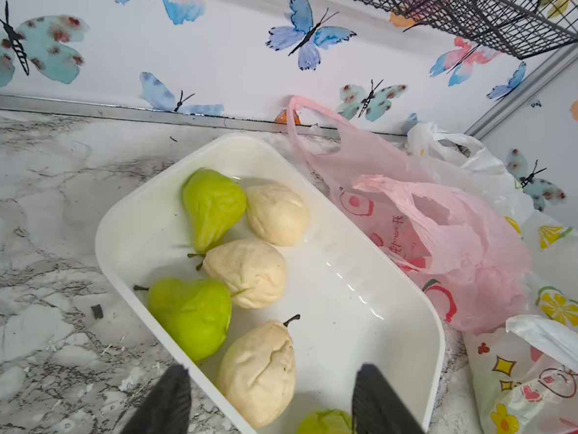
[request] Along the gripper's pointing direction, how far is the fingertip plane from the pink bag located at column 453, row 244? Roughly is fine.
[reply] The pink bag located at column 453, row 244 is 0.26 m ahead.
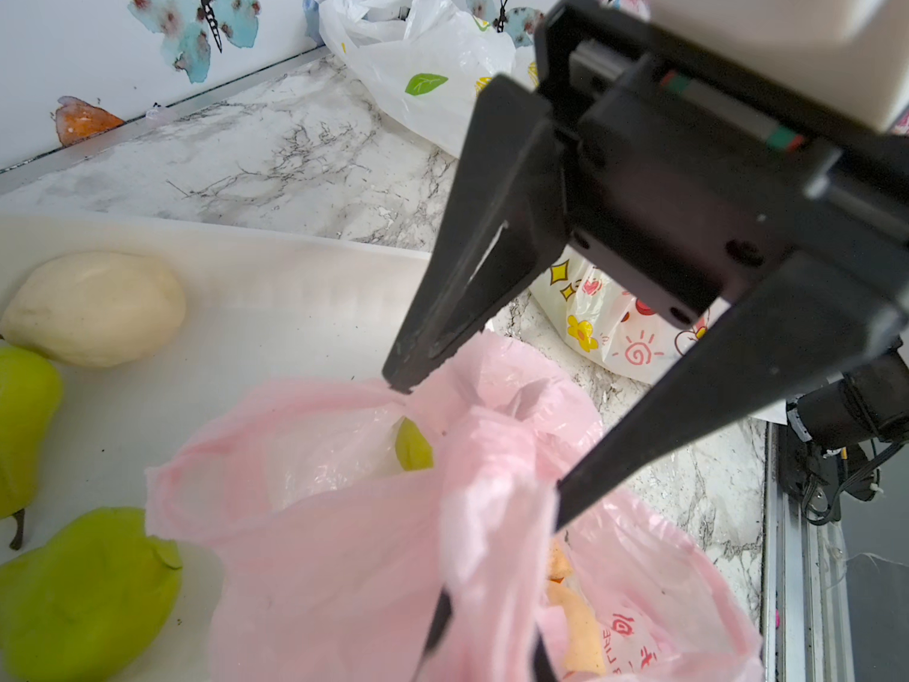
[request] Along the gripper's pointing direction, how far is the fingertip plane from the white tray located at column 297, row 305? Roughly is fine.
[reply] The white tray located at column 297, row 305 is 0.25 m ahead.
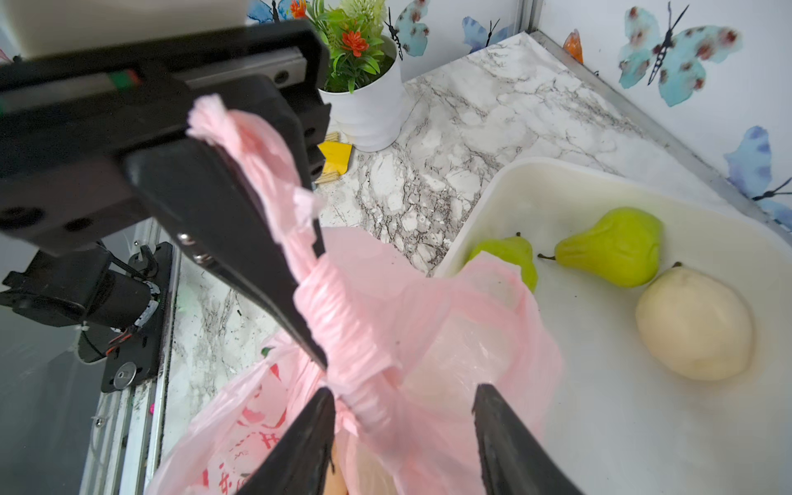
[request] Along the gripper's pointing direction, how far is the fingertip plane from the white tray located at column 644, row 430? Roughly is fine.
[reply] The white tray located at column 644, row 430 is 0.09 m ahead.
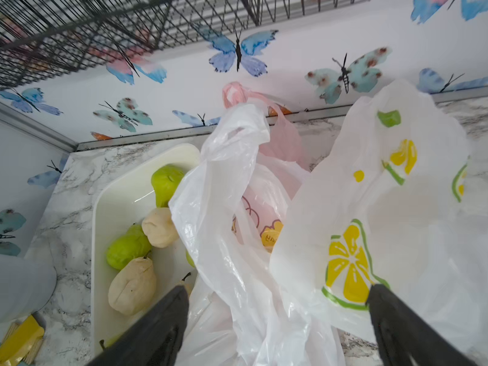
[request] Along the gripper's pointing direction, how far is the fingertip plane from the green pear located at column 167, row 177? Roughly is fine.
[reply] The green pear located at column 167, row 177 is 0.30 m ahead.
